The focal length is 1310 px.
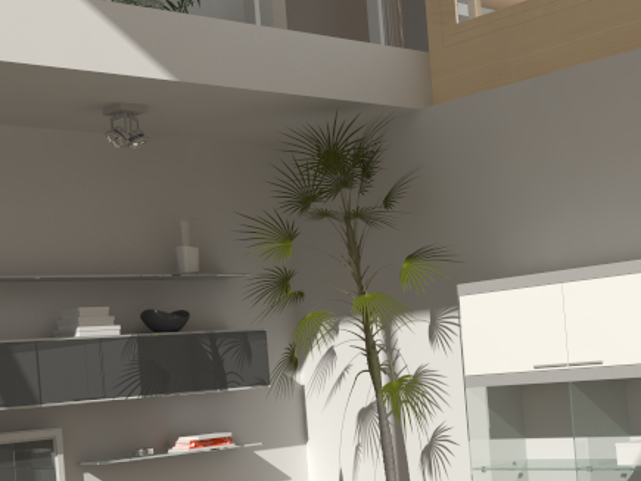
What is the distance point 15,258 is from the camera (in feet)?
20.8

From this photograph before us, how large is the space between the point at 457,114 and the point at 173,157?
1550 millimetres

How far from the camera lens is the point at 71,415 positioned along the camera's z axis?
6415mm

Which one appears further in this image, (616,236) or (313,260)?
(313,260)

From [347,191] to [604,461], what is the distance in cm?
226

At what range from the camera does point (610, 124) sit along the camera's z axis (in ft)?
19.2

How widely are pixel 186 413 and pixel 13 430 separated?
39.2 inches

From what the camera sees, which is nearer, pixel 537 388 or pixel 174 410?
pixel 537 388

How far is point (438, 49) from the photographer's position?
267 inches

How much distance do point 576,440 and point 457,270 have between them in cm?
132

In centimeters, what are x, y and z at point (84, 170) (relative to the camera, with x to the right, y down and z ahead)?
(-118, -34, 666)

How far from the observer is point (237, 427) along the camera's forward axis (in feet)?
23.2

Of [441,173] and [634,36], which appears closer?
[634,36]

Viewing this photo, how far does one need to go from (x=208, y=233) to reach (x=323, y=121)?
88 cm

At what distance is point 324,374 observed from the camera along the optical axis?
7259 millimetres

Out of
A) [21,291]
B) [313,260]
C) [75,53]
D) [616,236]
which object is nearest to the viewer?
[75,53]

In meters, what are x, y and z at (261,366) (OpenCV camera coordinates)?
(-0.31, 0.66, 6.86)

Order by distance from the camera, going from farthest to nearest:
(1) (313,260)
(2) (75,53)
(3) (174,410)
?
1. (1) (313,260)
2. (3) (174,410)
3. (2) (75,53)

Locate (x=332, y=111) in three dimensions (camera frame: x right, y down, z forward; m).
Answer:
(0.06, -0.64, 6.63)

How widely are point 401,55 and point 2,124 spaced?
6.52ft

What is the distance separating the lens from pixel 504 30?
645 centimetres

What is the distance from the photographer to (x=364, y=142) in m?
6.47

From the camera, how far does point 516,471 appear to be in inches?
240
